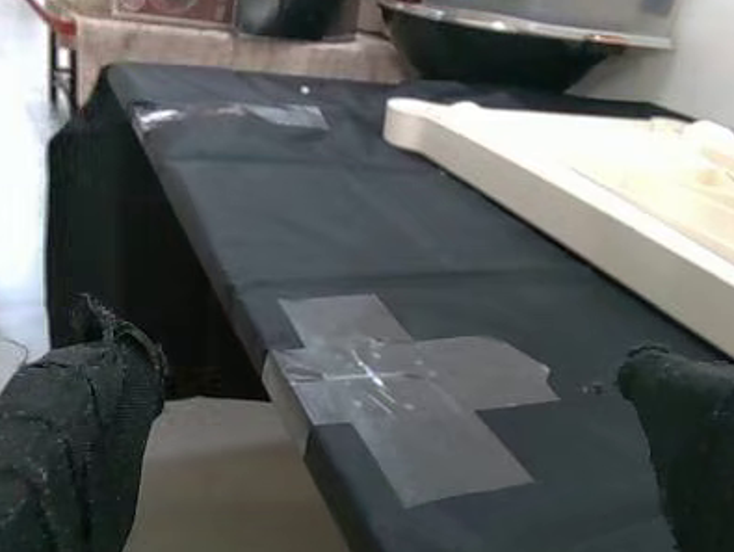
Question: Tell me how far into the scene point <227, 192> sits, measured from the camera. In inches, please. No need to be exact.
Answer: 20 in, roughly.

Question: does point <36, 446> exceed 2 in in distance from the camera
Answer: Yes

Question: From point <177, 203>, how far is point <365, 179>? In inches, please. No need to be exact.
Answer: About 6 in, straight-line.

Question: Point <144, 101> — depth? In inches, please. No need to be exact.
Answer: About 28 in.

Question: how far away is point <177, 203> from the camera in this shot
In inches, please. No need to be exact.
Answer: 20 in from the camera.

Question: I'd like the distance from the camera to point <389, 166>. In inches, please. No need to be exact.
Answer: It's roughly 25 in from the lens.

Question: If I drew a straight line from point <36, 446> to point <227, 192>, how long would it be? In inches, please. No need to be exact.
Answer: My estimate is 18 in.

